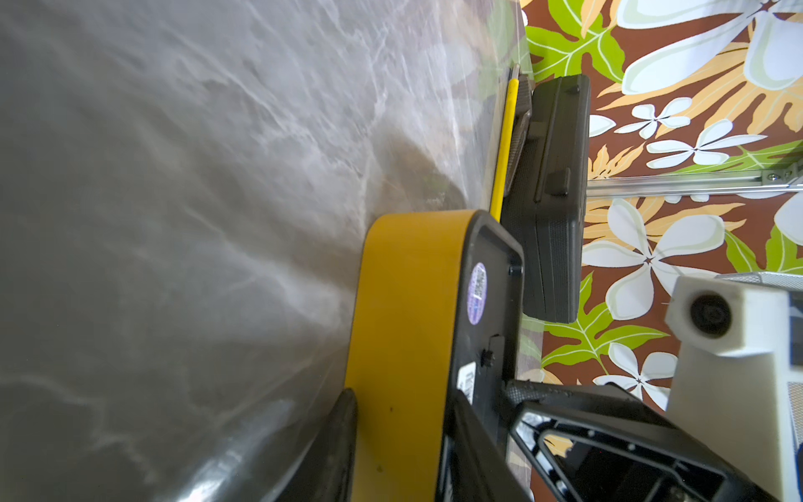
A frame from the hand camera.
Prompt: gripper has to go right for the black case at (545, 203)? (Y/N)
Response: Y.

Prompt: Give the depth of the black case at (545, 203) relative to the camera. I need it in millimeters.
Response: 245

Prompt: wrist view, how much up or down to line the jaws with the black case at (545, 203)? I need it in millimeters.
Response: 10 up

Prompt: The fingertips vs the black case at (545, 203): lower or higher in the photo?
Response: Lower.

